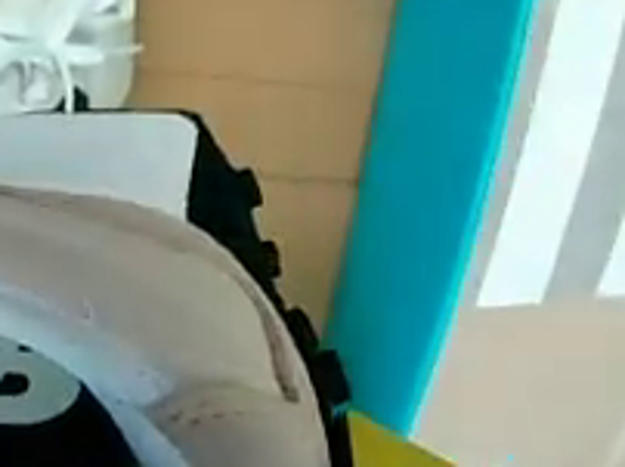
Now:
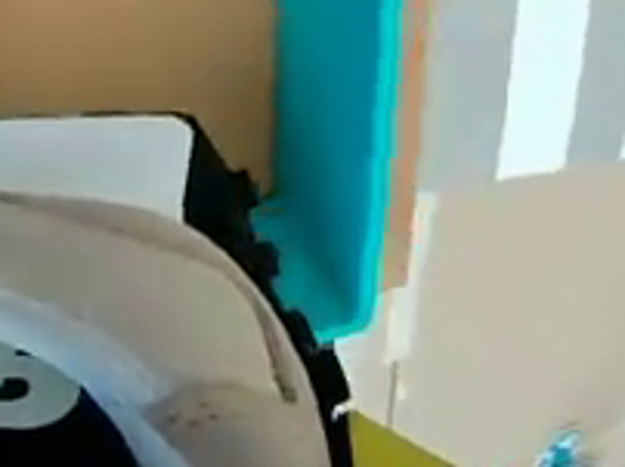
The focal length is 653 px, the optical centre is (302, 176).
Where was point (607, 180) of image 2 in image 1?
[580, 318]
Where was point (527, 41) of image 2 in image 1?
[525, 184]
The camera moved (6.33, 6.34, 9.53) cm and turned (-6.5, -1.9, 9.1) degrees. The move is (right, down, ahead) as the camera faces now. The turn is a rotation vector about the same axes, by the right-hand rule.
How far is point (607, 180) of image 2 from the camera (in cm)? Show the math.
Match in image 1: (580, 318)
Lens distortion: too large to triangulate
Depth ≈ 165.7 cm
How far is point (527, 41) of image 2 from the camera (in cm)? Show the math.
Match in image 1: (525, 184)
Lens distortion: too large to triangulate
Depth ≈ 137.3 cm
